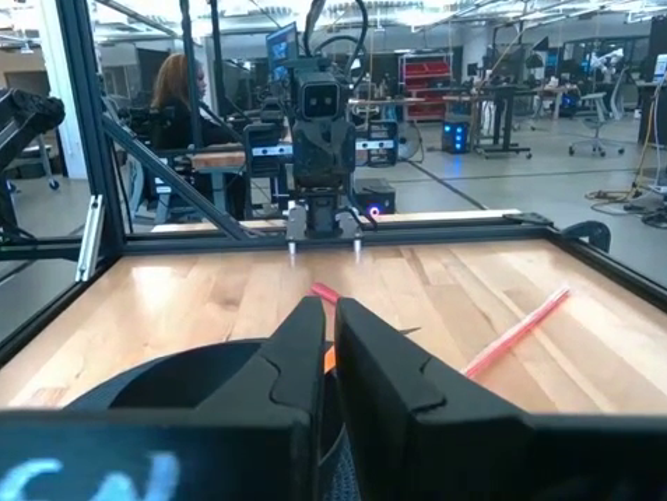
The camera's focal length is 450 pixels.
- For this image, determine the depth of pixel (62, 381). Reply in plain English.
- Maybe 40.1 cm.
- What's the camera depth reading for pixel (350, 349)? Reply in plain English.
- Maybe 9.0 cm.
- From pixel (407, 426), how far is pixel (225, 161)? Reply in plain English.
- roughly 158.3 cm
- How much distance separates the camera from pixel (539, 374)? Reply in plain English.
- It's 42.5 cm away.
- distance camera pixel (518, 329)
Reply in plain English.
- Depth: 48.9 cm.
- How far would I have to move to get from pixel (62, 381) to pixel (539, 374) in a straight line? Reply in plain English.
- The distance is about 43.9 cm.
